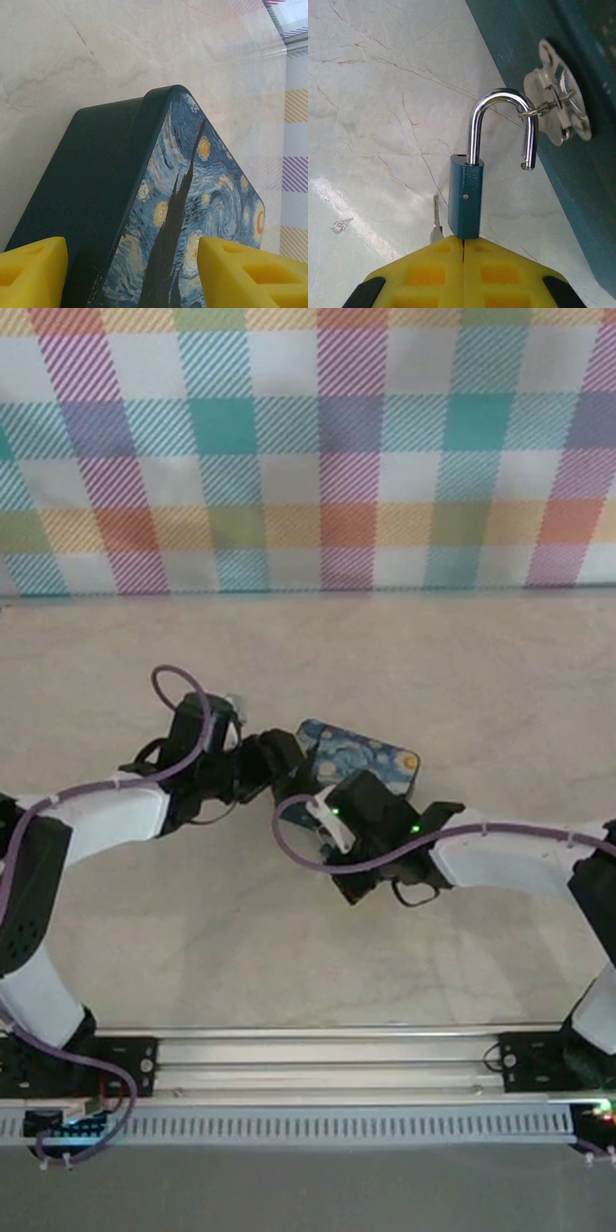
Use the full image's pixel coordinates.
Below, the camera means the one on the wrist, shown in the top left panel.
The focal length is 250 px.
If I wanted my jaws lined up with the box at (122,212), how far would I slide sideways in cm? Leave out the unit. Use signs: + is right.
-0.4
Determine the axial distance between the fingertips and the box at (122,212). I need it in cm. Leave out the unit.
0.5
